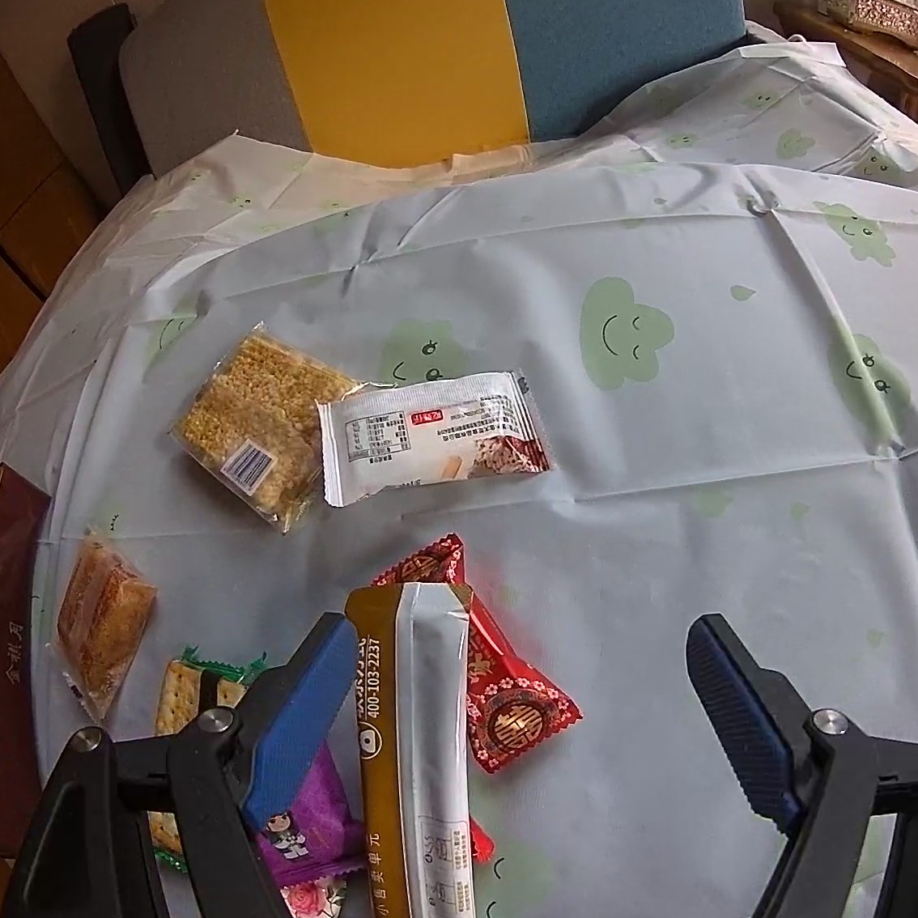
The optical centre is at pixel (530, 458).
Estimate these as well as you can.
Hey, could you tell me where the white wafer pack sits relative to the gripper camera? Give me x, y, z in inches, with the axes defined as x forward, y right, z down.
[7.7, -1.1, -0.8]
